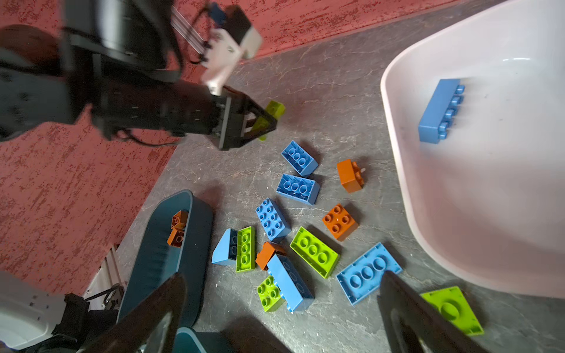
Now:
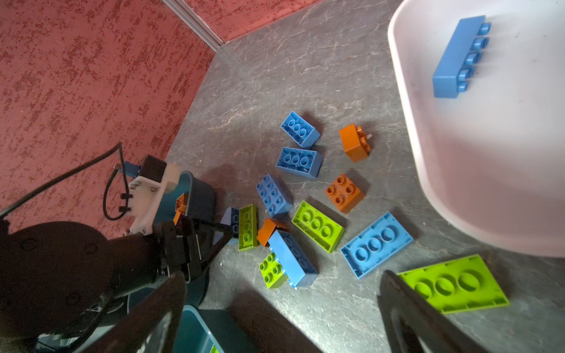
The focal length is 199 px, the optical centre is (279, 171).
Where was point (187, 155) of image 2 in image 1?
[185, 172]
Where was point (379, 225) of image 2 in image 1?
[371, 254]
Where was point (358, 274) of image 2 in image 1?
[352, 300]
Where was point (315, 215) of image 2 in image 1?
[312, 241]
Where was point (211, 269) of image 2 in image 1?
[206, 289]
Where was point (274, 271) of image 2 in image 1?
[271, 294]
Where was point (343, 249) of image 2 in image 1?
[339, 275]
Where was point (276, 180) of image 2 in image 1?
[275, 204]
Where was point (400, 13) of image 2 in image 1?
[390, 69]
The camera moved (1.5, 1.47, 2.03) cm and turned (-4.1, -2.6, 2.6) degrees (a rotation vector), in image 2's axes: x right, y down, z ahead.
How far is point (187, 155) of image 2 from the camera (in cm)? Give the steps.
Same point in image 1: (185, 172)
Lens distortion: small
Corrected for the turn = (185, 172) rotated by (4.1, 2.6, -2.6) degrees = (196, 162)
Shift in x = 196 - 187 = 9 px, too small to triangulate
Depth ≈ 58.1 cm
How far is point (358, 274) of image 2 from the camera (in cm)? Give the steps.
Same point in image 1: (352, 300)
Lens distortion: small, but non-square pixels can throw off triangulation
Depth ≈ 20.0 cm
